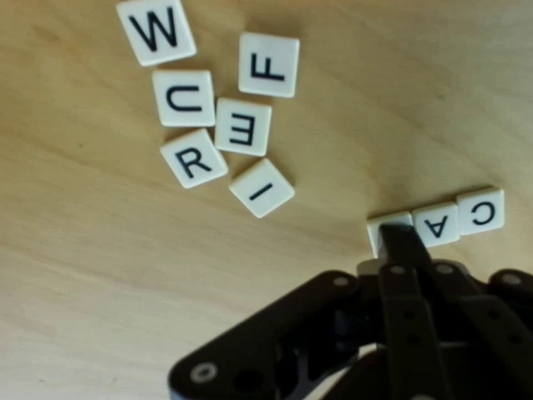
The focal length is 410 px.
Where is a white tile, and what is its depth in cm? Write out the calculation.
Pixel: (268, 51)
Endpoints: (264, 94), (270, 35)
Size in pixels = √((270 - 264)² + (94 - 35)²) = 59 px
Physical size ≈ 1.8 cm
Depth = focal length × physical size / size in pixels = 410 × 1.8 / 59 = 12.5 cm
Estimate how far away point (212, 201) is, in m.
0.162
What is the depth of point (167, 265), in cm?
17.7
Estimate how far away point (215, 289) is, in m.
0.185
